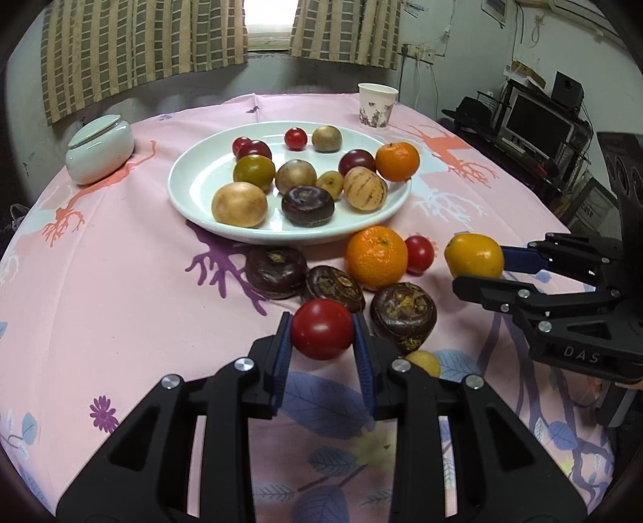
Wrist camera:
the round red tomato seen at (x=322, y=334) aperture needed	1 in
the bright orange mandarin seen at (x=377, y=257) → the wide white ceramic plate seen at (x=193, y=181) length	8 in
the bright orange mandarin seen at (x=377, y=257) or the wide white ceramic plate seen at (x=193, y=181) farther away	the wide white ceramic plate
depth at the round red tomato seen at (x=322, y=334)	4 in
